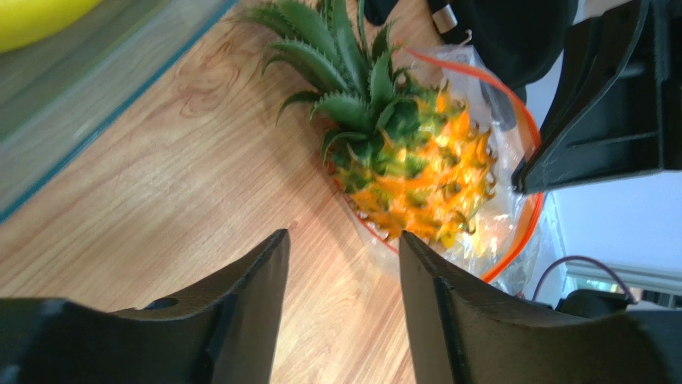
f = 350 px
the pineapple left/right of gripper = right
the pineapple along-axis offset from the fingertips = 6.3 centimeters
